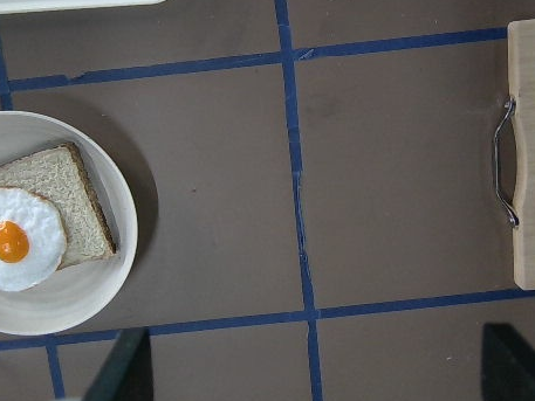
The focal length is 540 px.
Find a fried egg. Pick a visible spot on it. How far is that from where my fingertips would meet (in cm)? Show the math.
Where the fingertips would meet: at (312, 338), depth ≈ 16.0 cm
Fried egg: at (14, 241), depth ≈ 45.9 cm
Ahead = object depth − fingertip depth = 45.9 − 16.0 = 29.9 cm
Right of the fingertips ≈ -23.0 cm
Down from the fingertips ≈ 2.6 cm
Straight-line distance = √(ahead² + right² + down²) = √(29.9² + (-23.0)² + 2.6²) = 37.8 cm
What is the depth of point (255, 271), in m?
0.498
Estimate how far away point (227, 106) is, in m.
0.472
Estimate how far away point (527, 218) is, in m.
0.475
